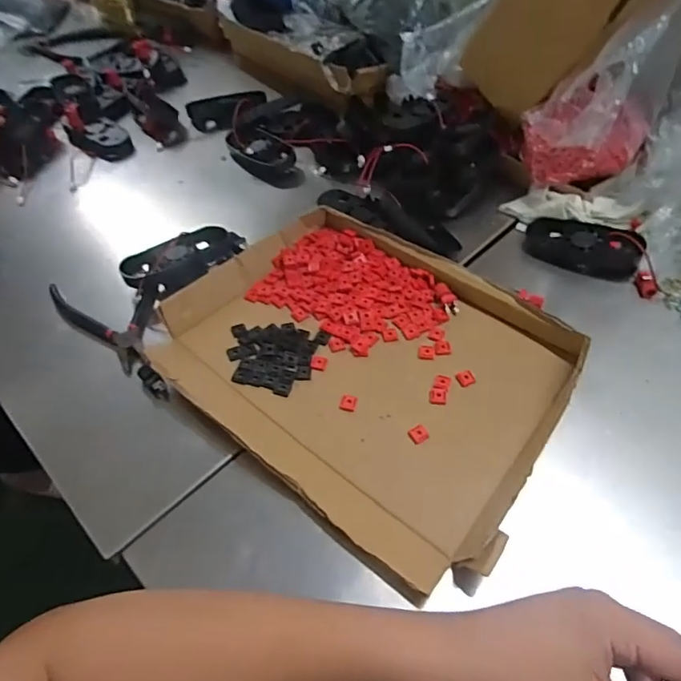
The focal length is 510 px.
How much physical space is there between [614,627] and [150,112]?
78.8 centimetres

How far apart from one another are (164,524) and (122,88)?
0.681 metres

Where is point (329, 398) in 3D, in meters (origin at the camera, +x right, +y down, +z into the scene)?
(-0.009, 0.051, 0.444)

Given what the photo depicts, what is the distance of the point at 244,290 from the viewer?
0.516 meters

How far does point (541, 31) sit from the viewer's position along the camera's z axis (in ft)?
1.840

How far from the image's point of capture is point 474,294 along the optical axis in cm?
48.9

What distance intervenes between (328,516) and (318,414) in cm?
8.9

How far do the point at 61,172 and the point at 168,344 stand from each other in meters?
0.385

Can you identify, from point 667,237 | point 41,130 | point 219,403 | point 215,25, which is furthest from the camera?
point 215,25

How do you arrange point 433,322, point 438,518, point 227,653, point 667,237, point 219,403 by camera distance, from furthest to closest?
point 667,237
point 433,322
point 219,403
point 438,518
point 227,653

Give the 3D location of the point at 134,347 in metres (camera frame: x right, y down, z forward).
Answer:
(-0.194, 0.006, 0.479)

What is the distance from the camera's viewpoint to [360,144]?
66.6 cm

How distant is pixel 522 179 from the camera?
0.598m

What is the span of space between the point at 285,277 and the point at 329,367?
0.384 ft

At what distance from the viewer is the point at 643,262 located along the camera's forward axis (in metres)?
0.519

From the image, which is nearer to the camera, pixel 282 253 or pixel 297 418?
pixel 297 418

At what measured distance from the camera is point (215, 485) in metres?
0.400

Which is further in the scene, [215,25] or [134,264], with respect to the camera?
[215,25]

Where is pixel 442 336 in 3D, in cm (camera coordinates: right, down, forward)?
(9.6, -0.3, 47.7)

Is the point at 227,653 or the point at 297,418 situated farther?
the point at 297,418

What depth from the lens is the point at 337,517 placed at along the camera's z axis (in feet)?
1.232

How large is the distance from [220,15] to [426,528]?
0.872 m

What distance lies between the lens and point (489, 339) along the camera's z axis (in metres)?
0.469
